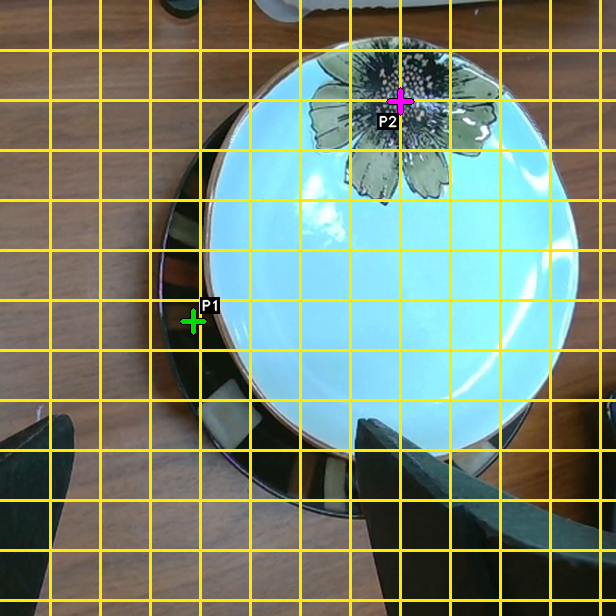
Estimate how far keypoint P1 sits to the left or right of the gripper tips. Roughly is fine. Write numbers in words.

left by fourteen millimetres

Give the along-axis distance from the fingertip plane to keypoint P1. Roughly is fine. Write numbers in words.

ninety millimetres

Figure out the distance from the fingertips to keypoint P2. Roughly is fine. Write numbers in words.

one hundred ninety-four millimetres

